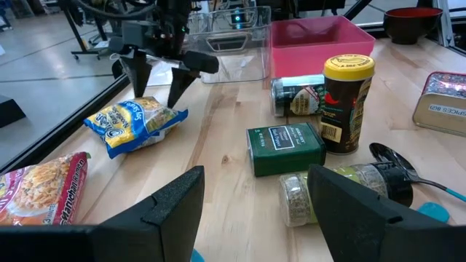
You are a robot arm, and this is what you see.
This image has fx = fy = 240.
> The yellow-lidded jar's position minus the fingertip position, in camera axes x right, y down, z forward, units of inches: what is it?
[4.2, -2.0, 5.3]
